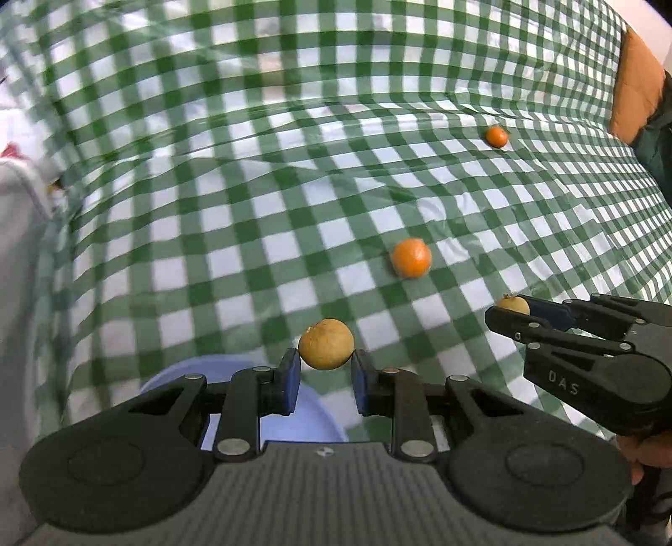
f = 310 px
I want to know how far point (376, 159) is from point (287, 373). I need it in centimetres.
35.8 cm.
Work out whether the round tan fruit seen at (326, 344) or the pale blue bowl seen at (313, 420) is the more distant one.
The pale blue bowl.
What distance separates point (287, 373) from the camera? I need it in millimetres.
106 mm.
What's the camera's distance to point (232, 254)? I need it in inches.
12.2 in.
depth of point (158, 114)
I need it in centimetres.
36.4 cm.
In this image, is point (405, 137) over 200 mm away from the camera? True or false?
True.
